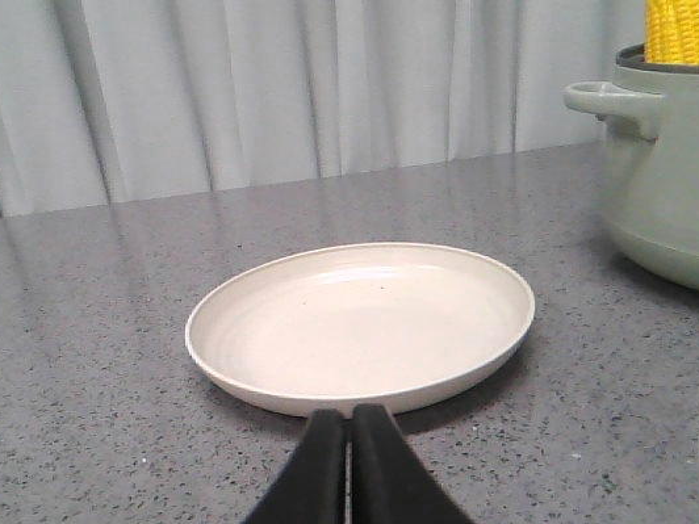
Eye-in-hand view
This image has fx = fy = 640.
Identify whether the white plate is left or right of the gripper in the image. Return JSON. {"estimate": "right"}
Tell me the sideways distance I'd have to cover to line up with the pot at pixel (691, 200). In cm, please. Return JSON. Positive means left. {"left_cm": -19.3}
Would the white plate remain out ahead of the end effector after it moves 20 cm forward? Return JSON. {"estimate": true}
